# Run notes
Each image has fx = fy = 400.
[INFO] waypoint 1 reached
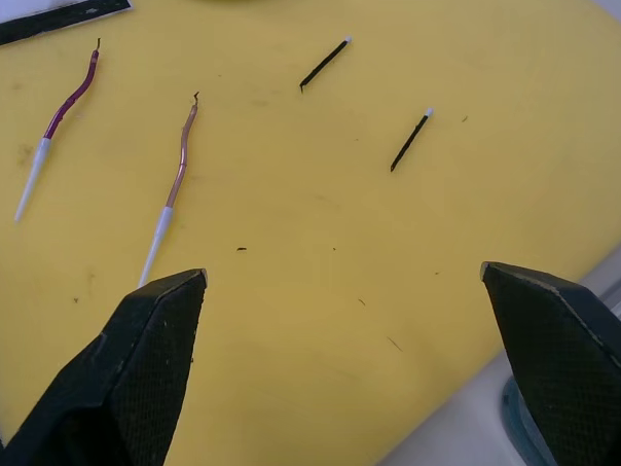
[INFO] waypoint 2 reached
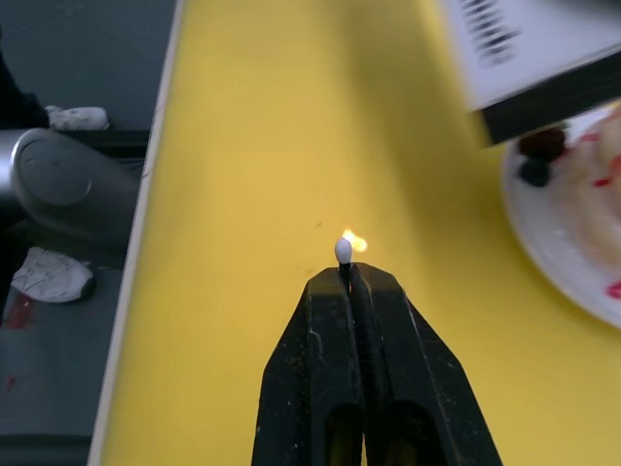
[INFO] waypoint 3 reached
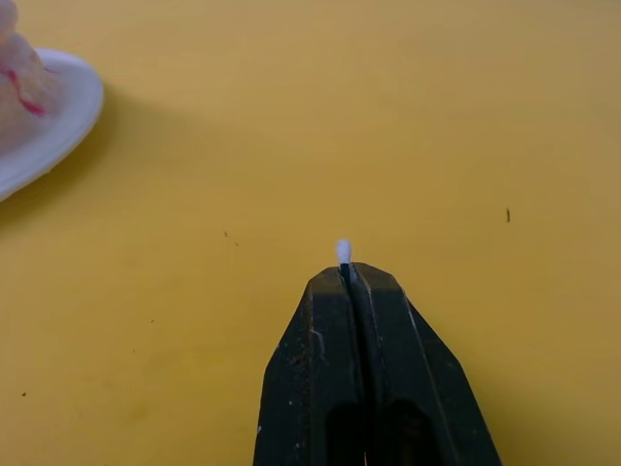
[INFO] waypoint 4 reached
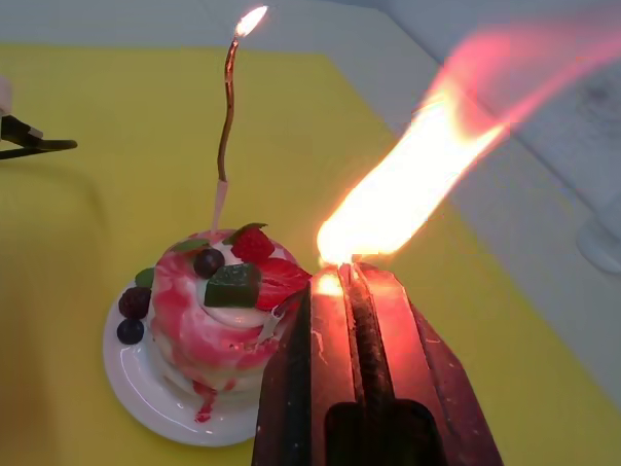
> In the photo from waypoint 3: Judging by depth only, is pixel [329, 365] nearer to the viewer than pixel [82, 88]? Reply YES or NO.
YES
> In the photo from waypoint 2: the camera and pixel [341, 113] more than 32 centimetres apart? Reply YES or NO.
NO
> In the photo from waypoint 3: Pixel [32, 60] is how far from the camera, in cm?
approx. 17.3 centimetres
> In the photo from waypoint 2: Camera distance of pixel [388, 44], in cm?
approx. 22.6 centimetres
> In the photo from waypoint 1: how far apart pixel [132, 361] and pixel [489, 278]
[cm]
approx. 8.3 centimetres
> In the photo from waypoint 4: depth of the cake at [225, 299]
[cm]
approx. 19.3 centimetres
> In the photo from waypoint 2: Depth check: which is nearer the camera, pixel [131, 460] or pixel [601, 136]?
pixel [131, 460]
